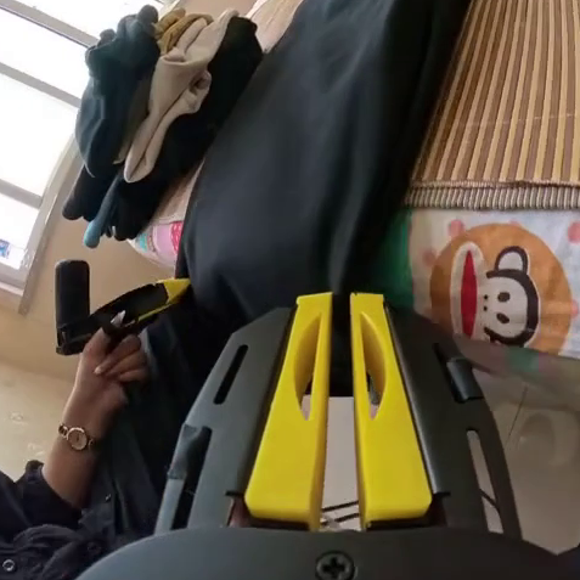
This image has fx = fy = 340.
The distance from the camera to the surface at x=522, y=94 is 0.14 metres.
Of the surface at x=139, y=570 and the surface at x=551, y=60, the camera is closer to the surface at x=139, y=570.
The surface at x=203, y=44 sits 0.54 metres from the camera.
In camera coordinates, the surface at x=489, y=272 has a depth of 0.15 metres.
Of the surface at x=164, y=226 and the surface at x=416, y=173, the one nearer the lens is the surface at x=416, y=173.
A string stretched from the surface at x=551, y=60 to the surface at x=164, y=226 would measure 0.60 metres.
